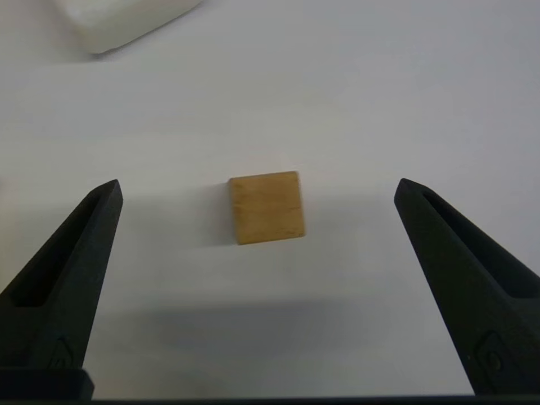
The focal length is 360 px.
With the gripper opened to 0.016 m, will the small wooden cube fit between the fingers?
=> no
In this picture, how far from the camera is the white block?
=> The camera is 0.158 m from the white block.
